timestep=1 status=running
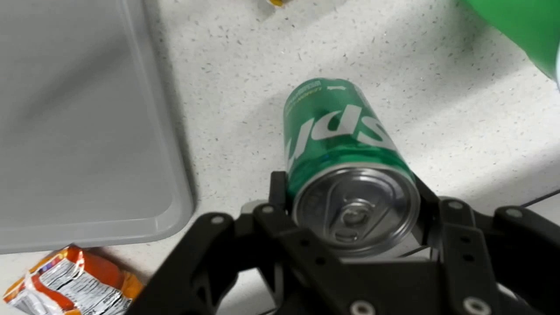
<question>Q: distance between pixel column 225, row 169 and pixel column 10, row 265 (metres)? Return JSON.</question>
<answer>{"estimate_m": 0.279}</answer>
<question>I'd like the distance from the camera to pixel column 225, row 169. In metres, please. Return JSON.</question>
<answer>{"estimate_m": 0.301}</answer>
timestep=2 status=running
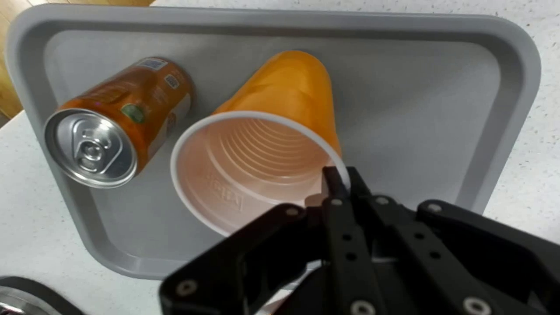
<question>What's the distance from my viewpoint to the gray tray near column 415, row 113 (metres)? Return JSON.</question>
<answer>{"estimate_m": 0.270}</answer>
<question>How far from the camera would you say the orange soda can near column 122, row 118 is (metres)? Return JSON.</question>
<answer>{"estimate_m": 0.179}</answer>
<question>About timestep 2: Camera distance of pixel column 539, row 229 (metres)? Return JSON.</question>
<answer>{"estimate_m": 0.329}</answer>
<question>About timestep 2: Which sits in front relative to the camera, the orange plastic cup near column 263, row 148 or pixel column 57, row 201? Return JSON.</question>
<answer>{"estimate": "orange plastic cup near column 263, row 148"}</answer>
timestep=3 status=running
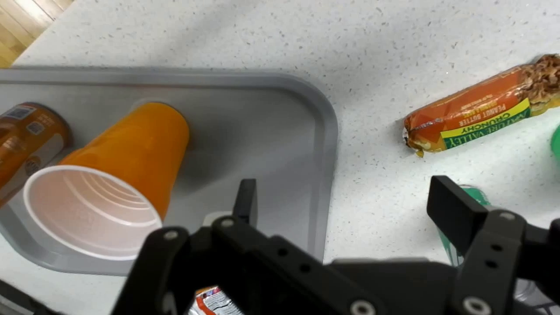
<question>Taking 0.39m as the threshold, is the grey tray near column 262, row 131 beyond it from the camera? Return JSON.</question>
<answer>{"estimate": false}</answer>
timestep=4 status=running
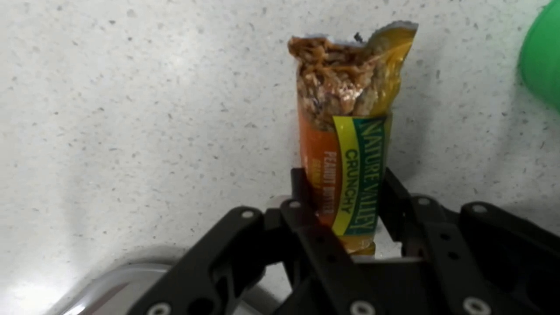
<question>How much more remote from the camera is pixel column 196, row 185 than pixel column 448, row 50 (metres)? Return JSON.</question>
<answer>{"estimate_m": 0.042}</answer>
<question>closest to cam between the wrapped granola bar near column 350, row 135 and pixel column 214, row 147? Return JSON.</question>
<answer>{"estimate": "wrapped granola bar near column 350, row 135"}</answer>
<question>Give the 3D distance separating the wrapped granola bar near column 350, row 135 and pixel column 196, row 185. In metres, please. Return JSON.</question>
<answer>{"estimate_m": 0.098}</answer>
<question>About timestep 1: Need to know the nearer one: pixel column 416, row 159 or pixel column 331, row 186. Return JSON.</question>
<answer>{"estimate": "pixel column 331, row 186"}</answer>
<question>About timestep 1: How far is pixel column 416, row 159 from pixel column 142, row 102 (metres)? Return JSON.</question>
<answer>{"estimate_m": 0.256}</answer>
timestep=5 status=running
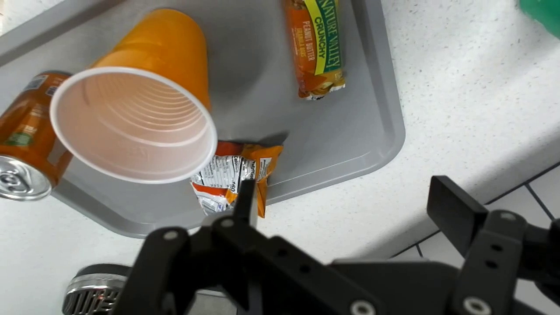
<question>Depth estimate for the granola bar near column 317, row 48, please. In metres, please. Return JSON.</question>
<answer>{"estimate_m": 0.259}</answer>
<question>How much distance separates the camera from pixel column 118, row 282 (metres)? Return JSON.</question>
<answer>{"estimate_m": 0.546}</answer>
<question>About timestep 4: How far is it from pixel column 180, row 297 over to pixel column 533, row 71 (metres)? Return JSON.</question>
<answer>{"estimate_m": 0.158}</answer>
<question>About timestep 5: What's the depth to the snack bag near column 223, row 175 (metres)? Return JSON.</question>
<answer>{"estimate_m": 0.348}</answer>
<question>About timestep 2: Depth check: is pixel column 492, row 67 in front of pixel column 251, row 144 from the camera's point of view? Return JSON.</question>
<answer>{"estimate": false}</answer>
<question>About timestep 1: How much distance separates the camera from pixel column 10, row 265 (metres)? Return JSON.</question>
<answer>{"estimate_m": 0.357}</answer>
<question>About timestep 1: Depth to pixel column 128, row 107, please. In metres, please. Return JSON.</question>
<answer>{"estimate_m": 0.249}</answer>
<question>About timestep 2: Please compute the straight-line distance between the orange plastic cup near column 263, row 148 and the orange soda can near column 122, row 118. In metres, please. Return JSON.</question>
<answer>{"estimate_m": 0.085}</answer>
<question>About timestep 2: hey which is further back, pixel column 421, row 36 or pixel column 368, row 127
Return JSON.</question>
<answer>{"estimate": "pixel column 368, row 127"}</answer>
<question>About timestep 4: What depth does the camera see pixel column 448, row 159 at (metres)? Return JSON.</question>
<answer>{"estimate_m": 0.169}</answer>
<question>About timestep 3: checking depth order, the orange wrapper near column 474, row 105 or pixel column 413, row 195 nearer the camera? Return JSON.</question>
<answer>{"estimate": "orange wrapper near column 474, row 105"}</answer>
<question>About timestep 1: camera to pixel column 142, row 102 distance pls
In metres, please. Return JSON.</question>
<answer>{"estimate_m": 0.247}</answer>
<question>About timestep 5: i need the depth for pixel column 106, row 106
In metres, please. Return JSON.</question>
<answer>{"estimate_m": 0.222}</answer>
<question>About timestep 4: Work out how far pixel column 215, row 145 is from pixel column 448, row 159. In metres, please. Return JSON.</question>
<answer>{"estimate_m": 0.124}</answer>
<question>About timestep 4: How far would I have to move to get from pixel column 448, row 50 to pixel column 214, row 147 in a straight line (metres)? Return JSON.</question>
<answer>{"estimate_m": 0.122}</answer>
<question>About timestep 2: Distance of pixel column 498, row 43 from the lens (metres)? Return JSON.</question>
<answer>{"estimate_m": 0.227}</answer>
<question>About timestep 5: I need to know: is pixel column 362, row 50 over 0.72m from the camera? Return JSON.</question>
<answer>{"estimate": false}</answer>
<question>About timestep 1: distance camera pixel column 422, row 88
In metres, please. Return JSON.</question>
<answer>{"estimate_m": 0.267}</answer>
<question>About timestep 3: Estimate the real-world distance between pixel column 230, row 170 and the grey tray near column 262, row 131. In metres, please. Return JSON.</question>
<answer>{"estimate_m": 0.063}</answer>
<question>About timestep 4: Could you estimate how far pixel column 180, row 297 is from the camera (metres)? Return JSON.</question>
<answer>{"estimate_m": 0.080}</answer>
